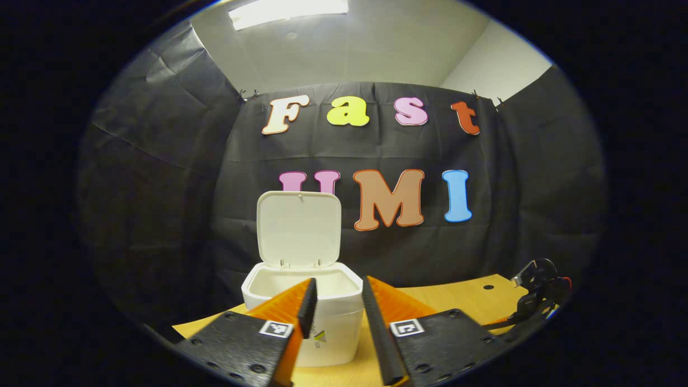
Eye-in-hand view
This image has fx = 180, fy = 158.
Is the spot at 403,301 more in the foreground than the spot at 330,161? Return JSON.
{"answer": true}
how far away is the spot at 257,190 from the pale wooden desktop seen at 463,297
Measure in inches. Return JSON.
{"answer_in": 42.6}
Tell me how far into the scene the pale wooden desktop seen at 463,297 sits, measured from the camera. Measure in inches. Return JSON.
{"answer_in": 17.8}
